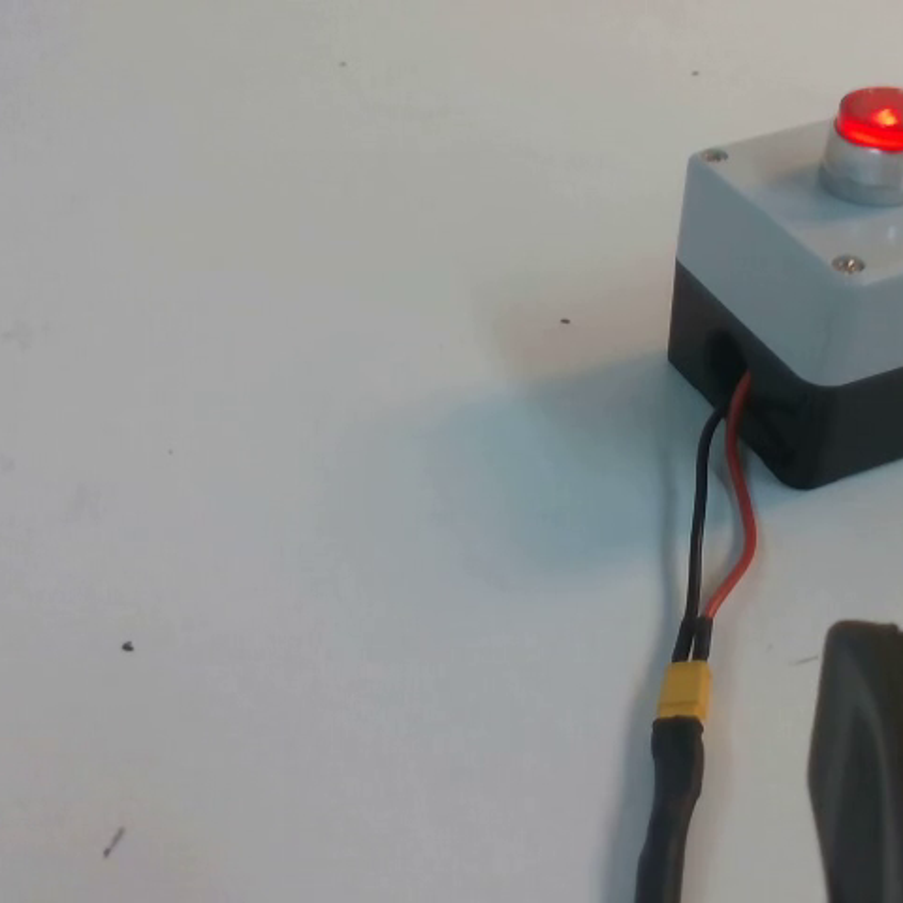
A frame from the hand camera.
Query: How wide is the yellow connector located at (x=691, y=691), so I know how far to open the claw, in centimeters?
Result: That'd be about 1.0 cm.
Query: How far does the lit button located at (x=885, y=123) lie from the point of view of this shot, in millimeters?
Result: Its depth is about 273 mm.
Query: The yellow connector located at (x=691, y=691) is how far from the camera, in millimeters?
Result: Roughly 245 mm from the viewpoint.
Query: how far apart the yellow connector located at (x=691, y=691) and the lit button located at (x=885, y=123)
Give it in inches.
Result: They're about 5.6 in apart.
